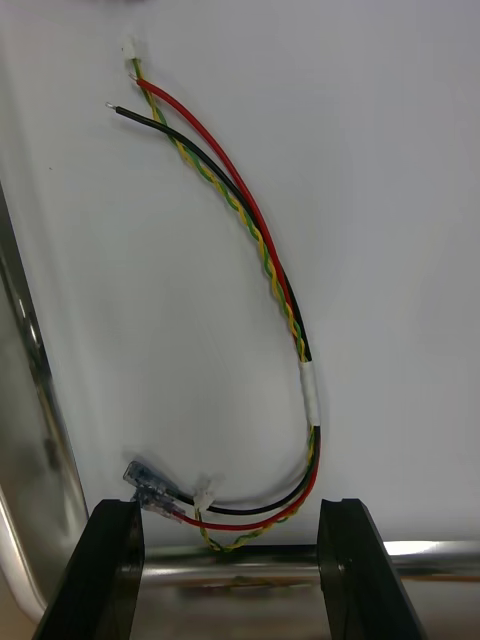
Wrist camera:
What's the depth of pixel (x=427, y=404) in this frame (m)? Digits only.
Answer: 0.136
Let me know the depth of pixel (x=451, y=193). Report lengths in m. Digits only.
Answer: 0.115
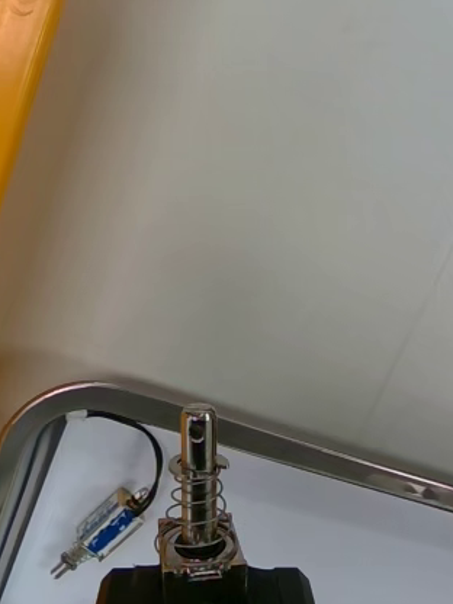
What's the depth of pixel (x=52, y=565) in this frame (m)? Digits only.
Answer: 0.268
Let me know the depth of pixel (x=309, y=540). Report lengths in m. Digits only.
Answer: 0.297
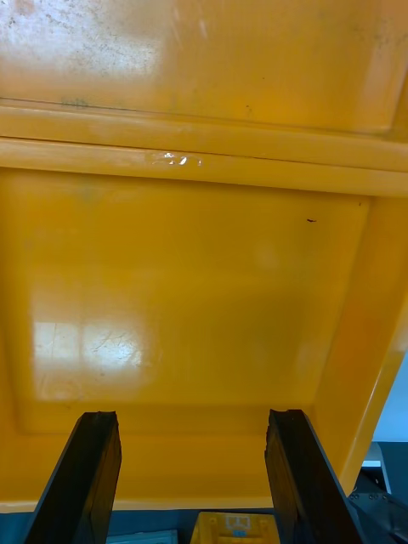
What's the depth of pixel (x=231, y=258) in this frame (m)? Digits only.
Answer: 0.276
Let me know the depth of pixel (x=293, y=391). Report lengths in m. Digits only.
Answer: 0.336
